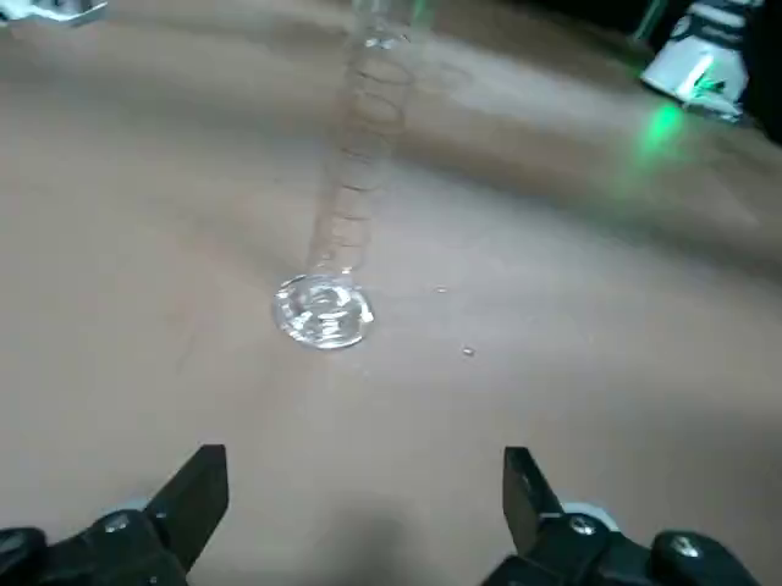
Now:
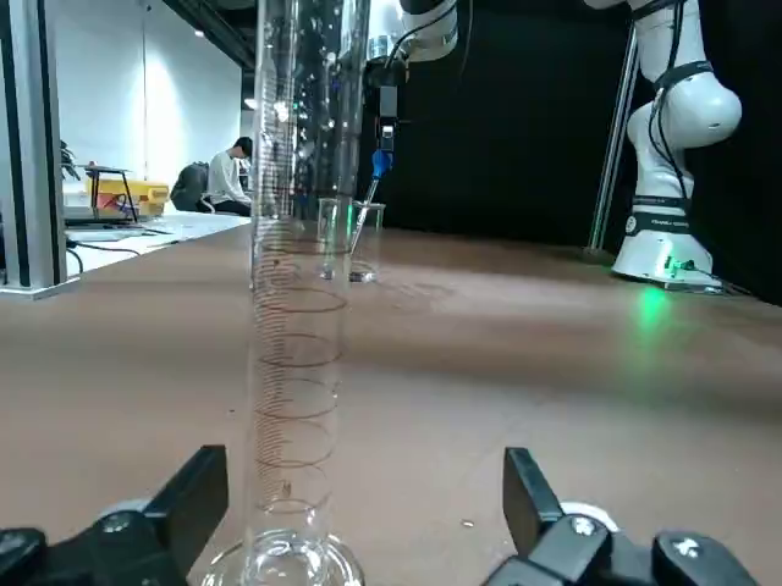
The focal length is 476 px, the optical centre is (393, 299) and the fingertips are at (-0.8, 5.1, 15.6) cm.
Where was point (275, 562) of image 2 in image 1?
[321, 292]
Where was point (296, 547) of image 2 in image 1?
[334, 287]
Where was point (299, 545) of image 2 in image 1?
[337, 286]
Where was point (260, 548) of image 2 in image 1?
[315, 282]
